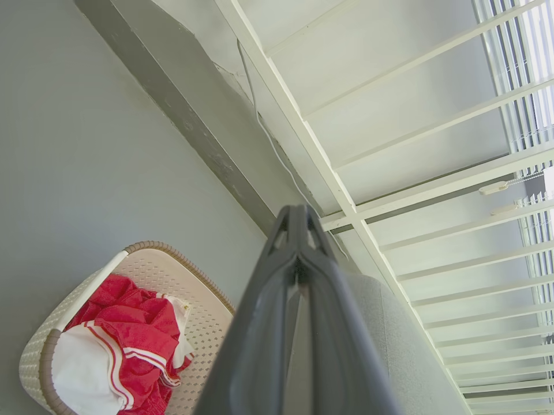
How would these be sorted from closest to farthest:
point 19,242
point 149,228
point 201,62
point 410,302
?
point 19,242 → point 149,228 → point 201,62 → point 410,302

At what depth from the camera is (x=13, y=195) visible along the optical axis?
1.256 feet

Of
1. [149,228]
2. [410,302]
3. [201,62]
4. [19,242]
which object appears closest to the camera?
[19,242]

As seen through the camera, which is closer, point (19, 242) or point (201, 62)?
point (19, 242)

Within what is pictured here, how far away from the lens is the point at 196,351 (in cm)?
52.0

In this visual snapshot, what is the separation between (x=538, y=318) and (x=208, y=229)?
1383 millimetres

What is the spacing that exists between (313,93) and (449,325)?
115.2 centimetres

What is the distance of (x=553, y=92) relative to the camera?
2.232ft

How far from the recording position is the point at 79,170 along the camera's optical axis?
473 mm

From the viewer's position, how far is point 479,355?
1.28 meters

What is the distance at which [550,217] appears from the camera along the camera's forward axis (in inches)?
33.42

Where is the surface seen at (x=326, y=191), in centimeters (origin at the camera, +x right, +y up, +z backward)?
(20.0, 6.6, -113.4)

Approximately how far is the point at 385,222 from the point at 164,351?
3.151 feet

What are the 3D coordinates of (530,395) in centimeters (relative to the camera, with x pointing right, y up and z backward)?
(128.3, -95.8, -132.2)

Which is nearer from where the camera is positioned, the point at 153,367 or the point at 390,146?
the point at 153,367

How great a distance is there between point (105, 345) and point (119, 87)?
502 mm

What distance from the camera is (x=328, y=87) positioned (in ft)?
3.00

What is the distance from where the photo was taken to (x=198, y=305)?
19.31 inches

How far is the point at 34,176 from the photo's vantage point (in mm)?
412

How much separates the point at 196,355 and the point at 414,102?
930 millimetres

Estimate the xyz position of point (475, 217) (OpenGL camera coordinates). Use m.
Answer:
(0.750, -0.036, -1.027)

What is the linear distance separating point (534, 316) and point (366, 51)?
1258mm

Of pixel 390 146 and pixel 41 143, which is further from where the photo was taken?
pixel 390 146
